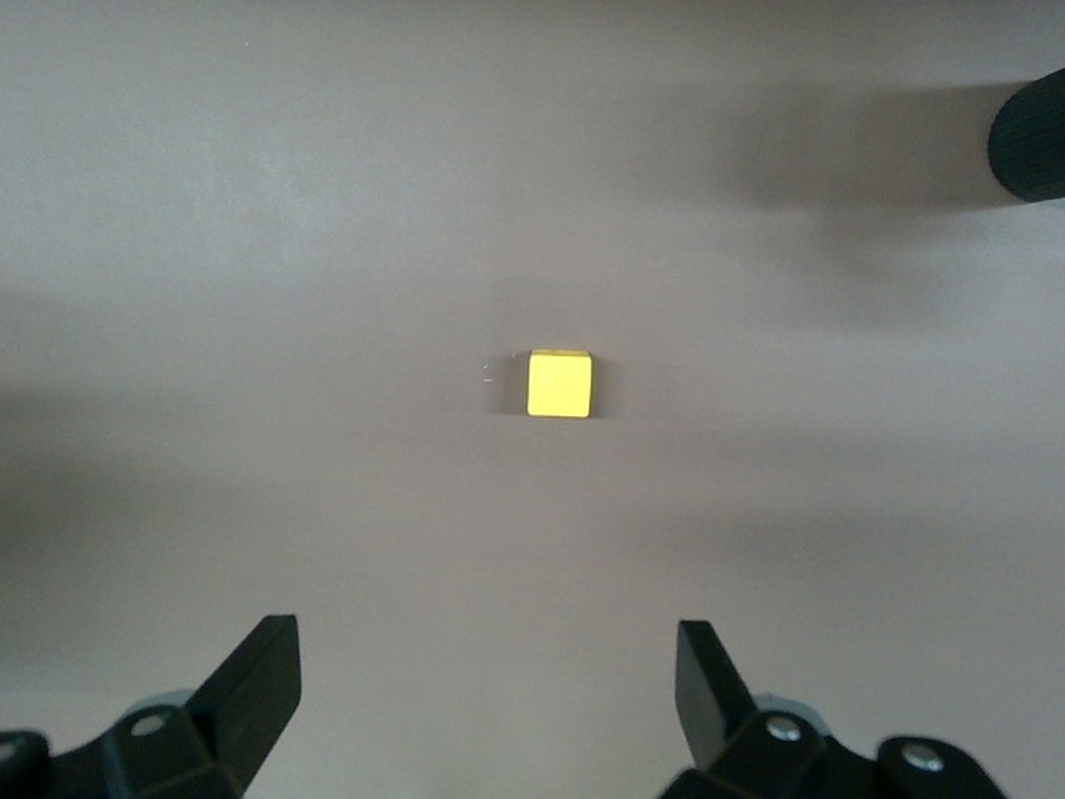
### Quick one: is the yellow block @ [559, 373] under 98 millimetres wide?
Yes

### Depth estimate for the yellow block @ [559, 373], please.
~20.0 inches

